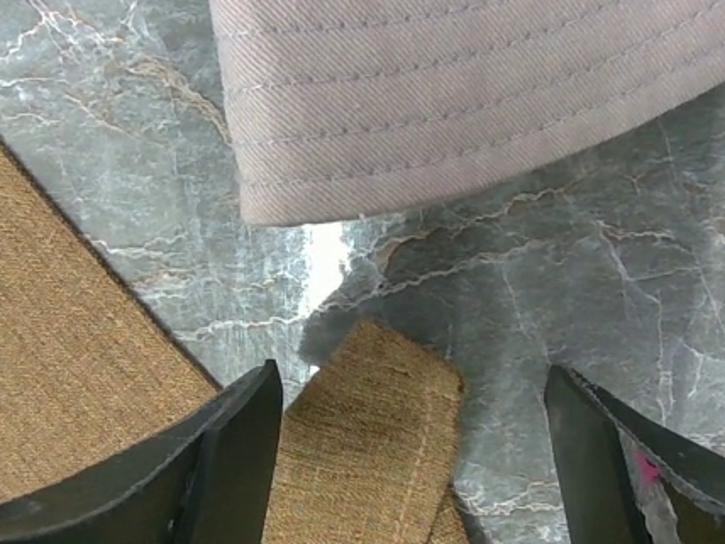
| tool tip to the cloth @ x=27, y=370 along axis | 2.0 cm |
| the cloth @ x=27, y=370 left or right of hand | left |
